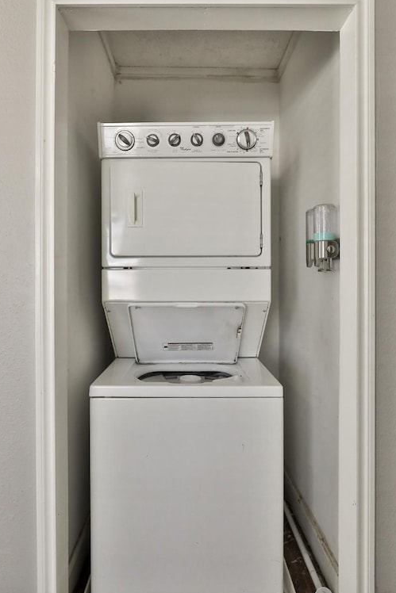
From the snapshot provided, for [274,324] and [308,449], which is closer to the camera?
[308,449]

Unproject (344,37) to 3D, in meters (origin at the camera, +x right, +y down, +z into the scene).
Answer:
(0.45, -0.79, 1.36)

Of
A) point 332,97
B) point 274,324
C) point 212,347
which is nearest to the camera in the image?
point 332,97

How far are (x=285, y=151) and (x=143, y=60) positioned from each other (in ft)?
2.95

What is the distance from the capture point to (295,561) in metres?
1.76

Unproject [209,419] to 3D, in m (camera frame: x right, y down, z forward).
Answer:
(0.04, 0.42, 1.45)

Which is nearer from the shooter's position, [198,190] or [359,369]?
[359,369]

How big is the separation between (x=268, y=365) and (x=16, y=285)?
5.30ft

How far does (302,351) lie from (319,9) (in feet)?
4.35

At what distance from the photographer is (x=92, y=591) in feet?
4.71

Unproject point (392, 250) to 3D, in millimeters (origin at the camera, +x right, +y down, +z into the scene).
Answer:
(584, -136, 1314)

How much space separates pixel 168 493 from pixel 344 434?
0.62 meters

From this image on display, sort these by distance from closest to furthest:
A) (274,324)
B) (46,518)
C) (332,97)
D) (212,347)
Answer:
1. (46,518)
2. (332,97)
3. (212,347)
4. (274,324)

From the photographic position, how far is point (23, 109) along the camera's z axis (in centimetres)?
129

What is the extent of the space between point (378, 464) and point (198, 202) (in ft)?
3.84

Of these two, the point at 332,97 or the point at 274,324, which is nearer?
the point at 332,97

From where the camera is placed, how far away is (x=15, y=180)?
1291mm

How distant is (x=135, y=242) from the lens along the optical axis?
1807 mm

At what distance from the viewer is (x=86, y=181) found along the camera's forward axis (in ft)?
6.28

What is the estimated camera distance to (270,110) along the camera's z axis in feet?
8.17

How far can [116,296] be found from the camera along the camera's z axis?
5.95 ft

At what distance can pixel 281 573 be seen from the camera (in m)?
1.44

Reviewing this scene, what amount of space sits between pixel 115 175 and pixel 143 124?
0.24 metres
